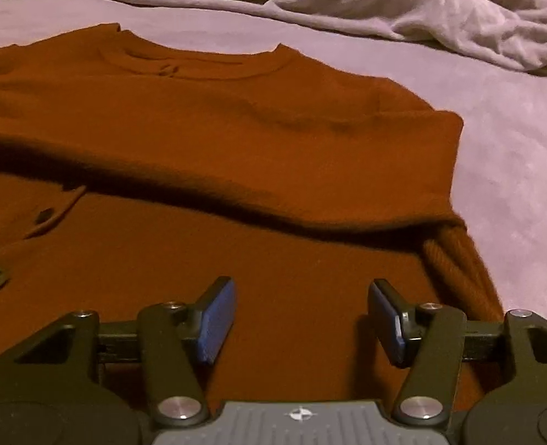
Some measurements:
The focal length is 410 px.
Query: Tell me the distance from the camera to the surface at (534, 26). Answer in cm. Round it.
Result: 52 centimeters or so.
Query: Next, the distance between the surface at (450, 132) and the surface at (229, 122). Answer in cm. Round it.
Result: That's roughly 16 centimeters.
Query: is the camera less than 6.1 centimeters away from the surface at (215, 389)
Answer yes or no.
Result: no
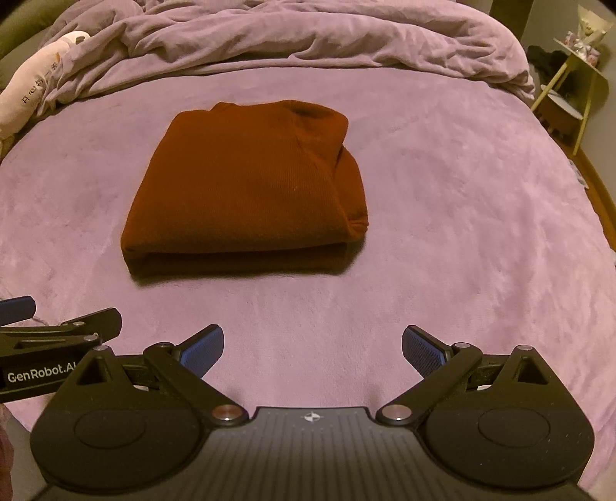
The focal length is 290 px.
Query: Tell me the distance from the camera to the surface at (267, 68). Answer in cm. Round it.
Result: 50 centimeters or so.
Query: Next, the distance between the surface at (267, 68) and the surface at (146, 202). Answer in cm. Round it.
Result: That's roughly 44 centimeters.
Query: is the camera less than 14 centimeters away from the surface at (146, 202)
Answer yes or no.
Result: no
